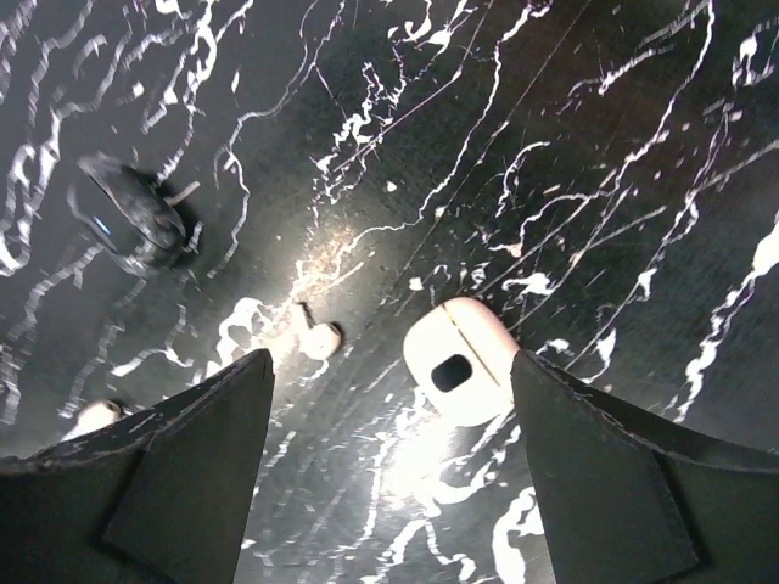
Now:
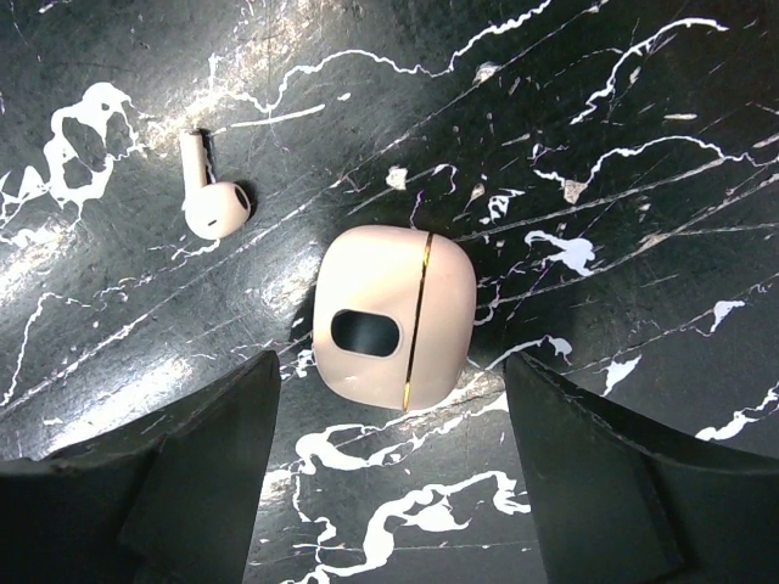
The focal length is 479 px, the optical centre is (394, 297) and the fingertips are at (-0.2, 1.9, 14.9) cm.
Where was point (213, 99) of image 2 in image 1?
[303, 283]
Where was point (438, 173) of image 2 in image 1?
[437, 272]
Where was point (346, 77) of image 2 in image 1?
[369, 244]
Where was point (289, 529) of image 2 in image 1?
[436, 578]
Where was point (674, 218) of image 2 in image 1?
[581, 240]
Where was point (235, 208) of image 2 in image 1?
[332, 335]
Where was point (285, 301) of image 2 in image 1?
[377, 384]
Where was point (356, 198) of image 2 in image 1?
[397, 305]
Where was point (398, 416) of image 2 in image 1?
[480, 438]
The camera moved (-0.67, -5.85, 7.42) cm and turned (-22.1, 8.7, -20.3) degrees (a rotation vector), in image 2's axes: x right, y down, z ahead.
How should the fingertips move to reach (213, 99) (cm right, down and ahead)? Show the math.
Match in image 1: (303, 283)
Lens distortion: small
Corrected for the turn = (303, 283) rotated by (22.1, -8.7, 20.3) degrees = (259, 33)
Disparity in y = 33 - 99 = -66 px
Pixels from centre = 33 - 297 = -264 px
Depth = (focal length * move down - pixels from centre * move ahead) / disparity = (479 * (-5.85) - (-264) * 7.42) / (-66) = (-2802.15 - (-1958.88)) / (-66) = -843.27 / (-66) = 12.8 cm
Right of the camera = (x - centre x) * depth / focal length = (213 - 394) * 12.8 / 479 = -4.8 cm
Down from the camera = (y - centre y) * depth / focal length = (99 - 297) * 12.8 / 479 = -5.3 cm
Offset = (right, down, depth) - fingertips = (-4.8, -5.3, 12.8) - (-0.2, 1.9, 14.9) = (-4.6, -7.2, -2.1) cm
If I closed now, would that point be between the fingertips? no
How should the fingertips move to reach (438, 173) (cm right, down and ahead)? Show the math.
Match in image 1: (437, 272)
Lens distortion: small
Corrected for the turn = (437, 272) rotated by (22.1, -8.7, 20.3) degrees = (407, 83)
Disparity in y = 83 - 173 = -90 px
Pixels from centre = 83 - 297 = -214 px
Depth = (focal length * move down - pixels from centre * move ahead) / disparity = (479 * (-5.85) - (-214) * 7.42) / (-90) = (-2802.15 - (-1587.88)) / (-90) = -1214.27 / (-90) = 13.5 cm
Right of the camera = (x - centre x) * depth / focal length = (438 - 394) * 13.5 / 479 = 1.2 cm
Down from the camera = (y - centre y) * depth / focal length = (173 - 297) * 13.5 / 479 = -3.5 cm
Offset = (right, down, depth) - fingertips = (1.2, -3.5, 13.5) - (-0.2, 1.9, 14.9) = (1.4, -5.4, -1.4) cm
If I closed now, would that point be between the fingertips? no
